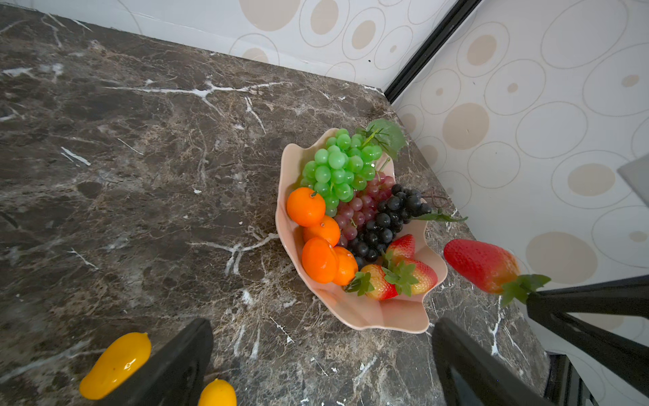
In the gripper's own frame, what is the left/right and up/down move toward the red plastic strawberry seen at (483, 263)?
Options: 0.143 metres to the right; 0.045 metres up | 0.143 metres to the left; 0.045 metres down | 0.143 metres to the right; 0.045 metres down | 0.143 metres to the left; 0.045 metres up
0.143 metres to the right; 0.045 metres down
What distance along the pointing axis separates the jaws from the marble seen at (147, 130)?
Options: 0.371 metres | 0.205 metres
0.205 metres
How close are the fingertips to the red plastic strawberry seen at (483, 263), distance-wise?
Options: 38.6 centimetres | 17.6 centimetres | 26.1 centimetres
17.6 centimetres
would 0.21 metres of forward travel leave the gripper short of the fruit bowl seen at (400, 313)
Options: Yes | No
No
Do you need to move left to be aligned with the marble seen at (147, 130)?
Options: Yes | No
Yes
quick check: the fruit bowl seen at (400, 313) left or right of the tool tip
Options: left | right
right
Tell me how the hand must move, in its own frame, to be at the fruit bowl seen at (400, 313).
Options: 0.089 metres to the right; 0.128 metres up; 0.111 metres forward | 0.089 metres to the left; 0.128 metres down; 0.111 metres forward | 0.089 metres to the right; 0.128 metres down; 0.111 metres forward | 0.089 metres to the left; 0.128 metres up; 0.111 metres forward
0.089 metres to the right; 0.128 metres down; 0.111 metres forward
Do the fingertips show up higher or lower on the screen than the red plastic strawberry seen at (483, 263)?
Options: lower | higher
lower
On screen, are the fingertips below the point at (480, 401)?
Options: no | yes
no
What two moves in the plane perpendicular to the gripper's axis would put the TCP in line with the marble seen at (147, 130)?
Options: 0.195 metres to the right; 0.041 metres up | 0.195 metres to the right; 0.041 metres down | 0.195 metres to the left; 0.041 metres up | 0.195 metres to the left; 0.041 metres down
0.195 metres to the left; 0.041 metres up
